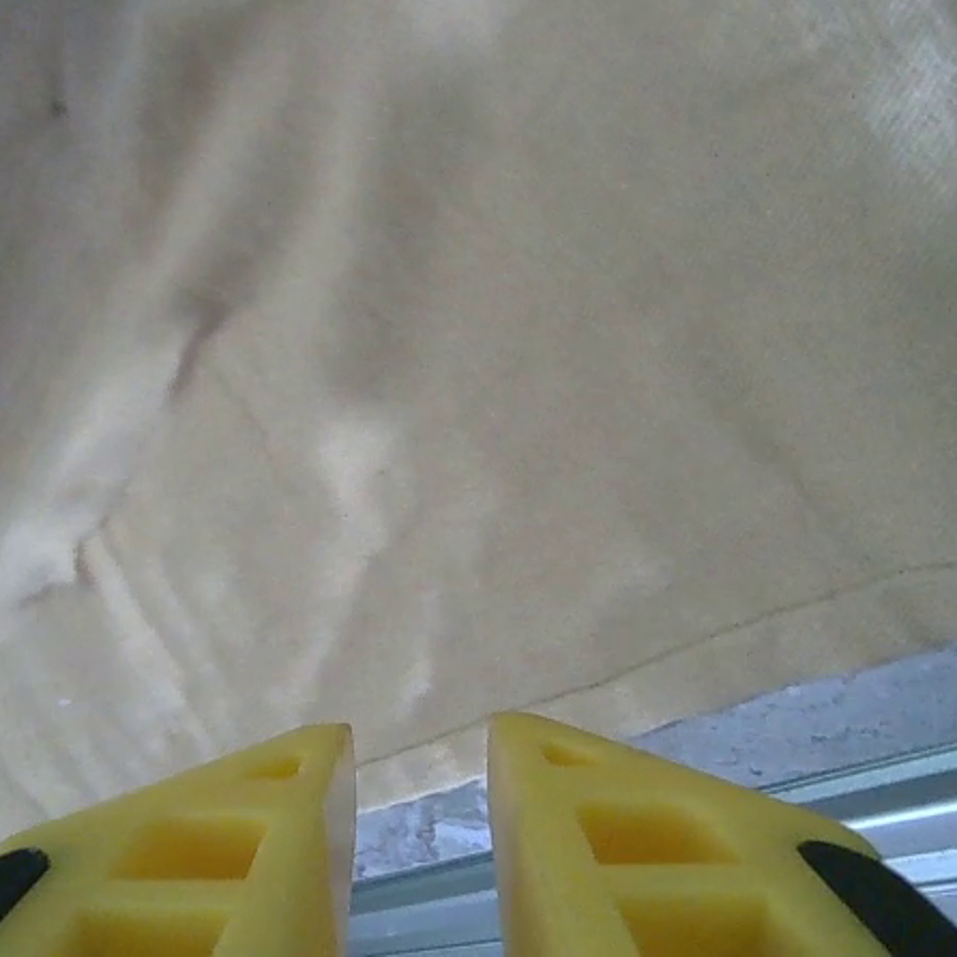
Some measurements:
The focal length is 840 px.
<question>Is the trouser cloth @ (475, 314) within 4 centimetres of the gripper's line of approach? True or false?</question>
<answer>True</answer>
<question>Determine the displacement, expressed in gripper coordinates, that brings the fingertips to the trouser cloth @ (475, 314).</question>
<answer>Right: 1.3 centimetres, up: 2.1 centimetres and forward: 10.2 centimetres</answer>
